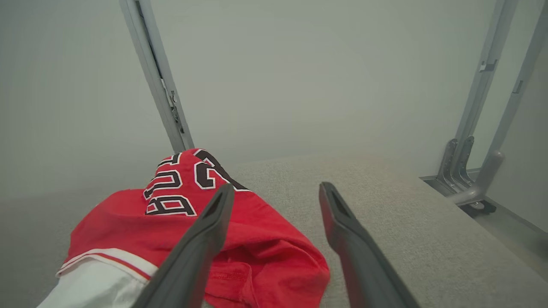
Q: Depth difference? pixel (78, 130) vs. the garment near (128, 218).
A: Approx. 445 millimetres
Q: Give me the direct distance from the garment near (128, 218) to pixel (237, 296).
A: Approx. 153 millimetres
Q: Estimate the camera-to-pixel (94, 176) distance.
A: Approx. 775 millimetres
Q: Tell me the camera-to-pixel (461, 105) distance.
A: Approx. 731 millimetres
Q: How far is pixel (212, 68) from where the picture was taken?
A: Approx. 636 millimetres
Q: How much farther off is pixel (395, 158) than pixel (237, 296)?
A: Approx. 626 millimetres
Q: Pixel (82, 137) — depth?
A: Approx. 698 millimetres
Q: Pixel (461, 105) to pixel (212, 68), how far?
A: Approx. 861 millimetres
